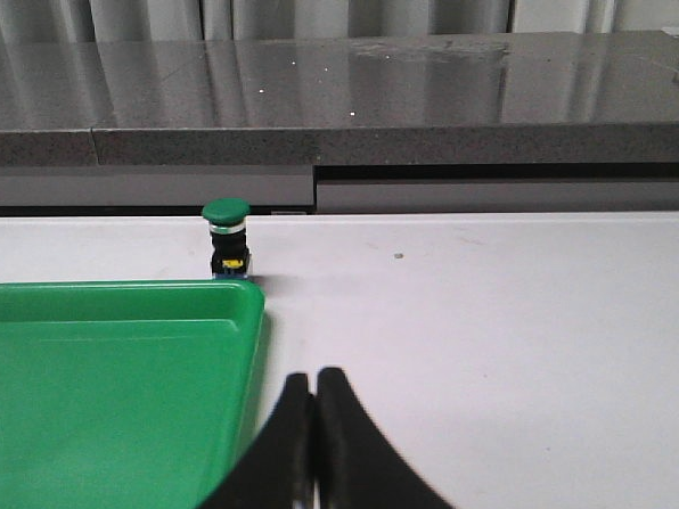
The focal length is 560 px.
(1) Check whether the green tray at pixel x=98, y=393 lies right of the TCP.
Solution: no
(2) Quick one: fingertip distance to the round green cap? [millimeters] Leave out the unit.
Solution: 338
(3) How far ahead, along the approach direction, is the green tray from the gripper fingers? [millimeters] Leave out the unit.
Solution: 220
